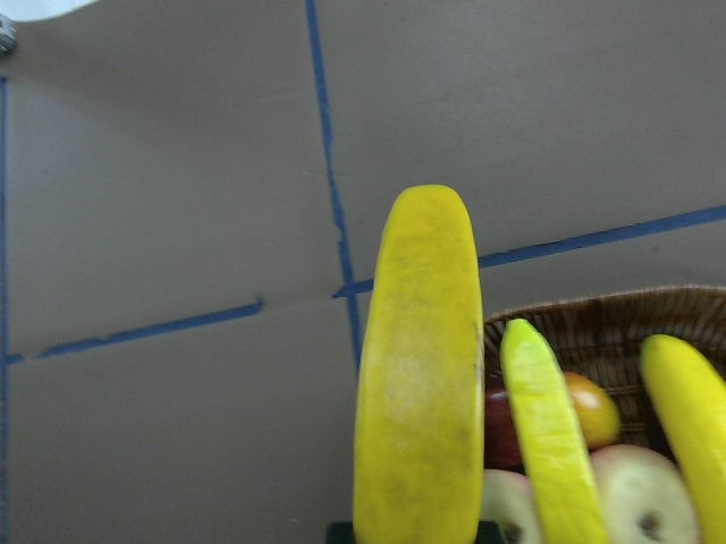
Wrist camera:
Between point [520, 223] and point [121, 45], how much farther out is the latter?
16.4 centimeters
How far is point [484, 304] from where the picture was taken?
42.5 centimeters
Point [106, 393] is less than 28 centimeters from camera, true?
no
Between point [564, 253] and point [55, 120], which is at greater depth?
point [55, 120]
What's the range from the camera to point [335, 402]?
44.5 centimeters
